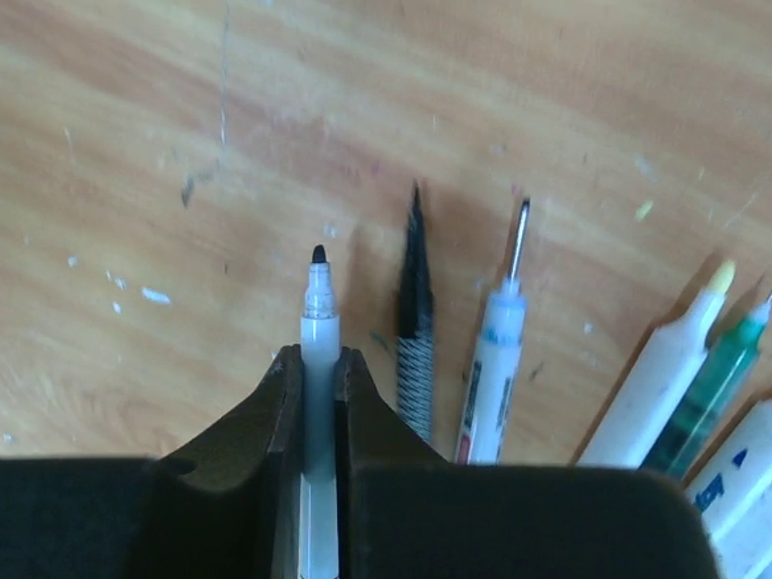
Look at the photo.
How far is the green pen laterally from where the fingertips are in cm?
right by 9.4cm
